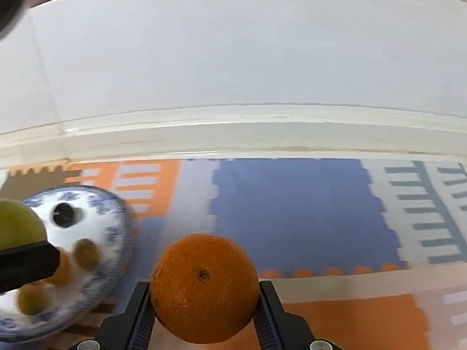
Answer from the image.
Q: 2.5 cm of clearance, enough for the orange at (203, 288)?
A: No
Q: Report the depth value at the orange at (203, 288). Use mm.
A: 95 mm
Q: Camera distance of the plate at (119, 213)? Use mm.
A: 316 mm
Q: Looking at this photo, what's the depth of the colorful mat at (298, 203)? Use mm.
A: 318 mm
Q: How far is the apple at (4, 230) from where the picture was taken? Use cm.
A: 13.7 cm
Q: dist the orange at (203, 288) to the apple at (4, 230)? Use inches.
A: 4.4 in
